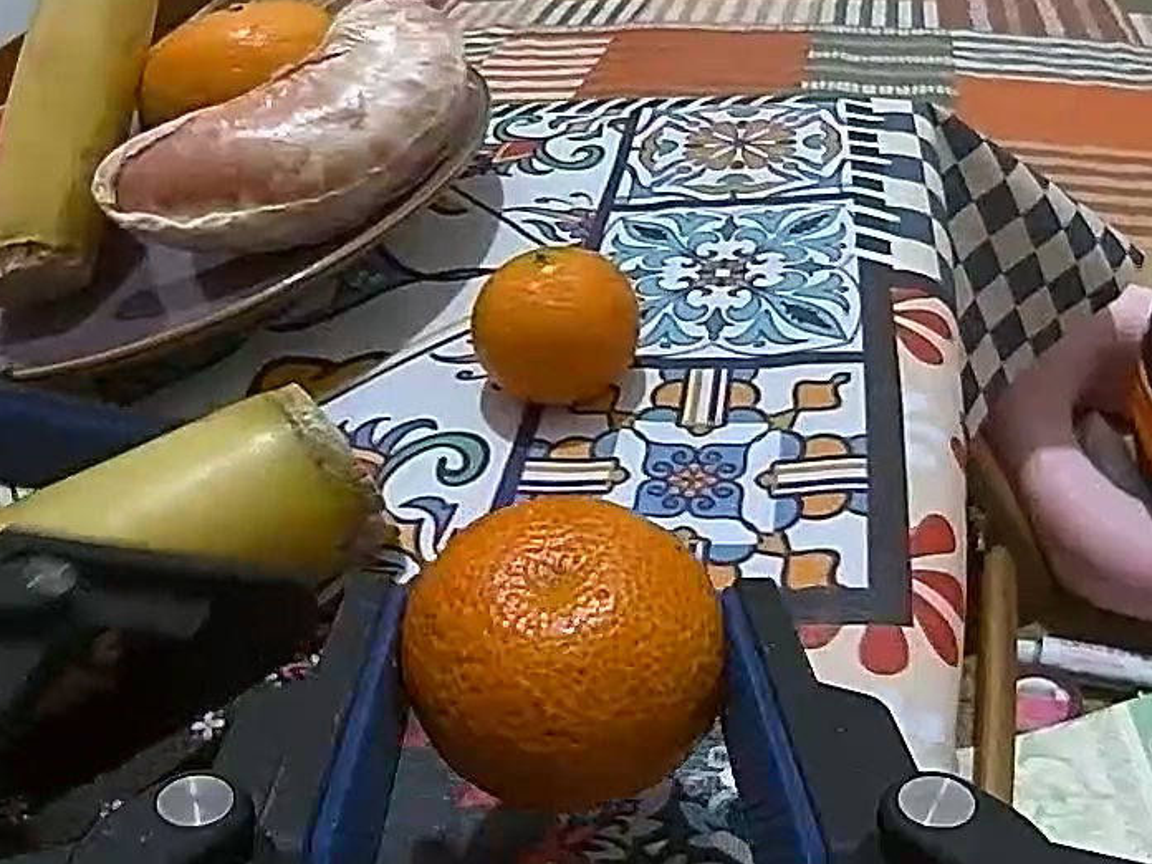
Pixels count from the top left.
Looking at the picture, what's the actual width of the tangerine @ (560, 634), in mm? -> 35
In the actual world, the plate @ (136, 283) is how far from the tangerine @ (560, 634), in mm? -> 207
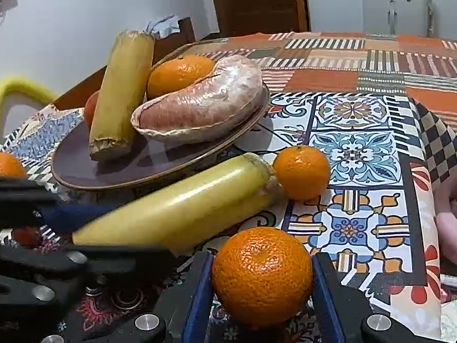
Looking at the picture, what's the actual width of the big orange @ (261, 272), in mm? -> 35
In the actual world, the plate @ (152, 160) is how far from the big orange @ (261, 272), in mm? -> 159
